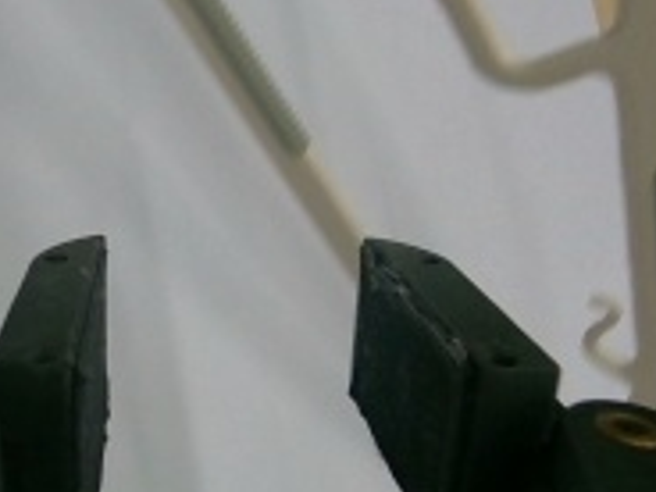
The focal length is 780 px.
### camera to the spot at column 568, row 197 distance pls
37.7 centimeters.

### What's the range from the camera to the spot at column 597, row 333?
37.4 centimeters.

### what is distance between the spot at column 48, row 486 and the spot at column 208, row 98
17.2 centimeters.

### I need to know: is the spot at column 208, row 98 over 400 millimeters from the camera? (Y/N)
N.

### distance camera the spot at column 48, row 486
7.1 centimeters.

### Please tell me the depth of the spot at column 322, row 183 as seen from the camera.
25.9 centimeters.

